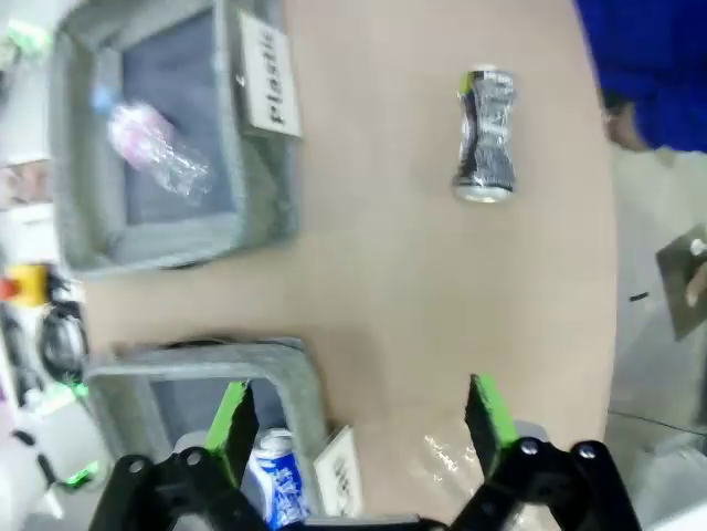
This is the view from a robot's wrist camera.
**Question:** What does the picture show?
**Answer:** A robot gripper over a tan table with two labelled grey bins and some cans and plastic items for sorting.

**Question:** I want to know how far the spot at pixel (271,44) is from the camera. (in centimetres) No need to be exact. Number only.
**Answer:** 31

**Question:** I need to know: is the black can located at (485,149) over 44 centimetres from the camera?
**Answer:** Nope

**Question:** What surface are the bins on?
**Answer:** They are on a tan table.

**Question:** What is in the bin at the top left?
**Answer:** A clear plastic bottle

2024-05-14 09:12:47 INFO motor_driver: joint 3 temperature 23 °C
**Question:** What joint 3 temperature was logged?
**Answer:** 23 °C

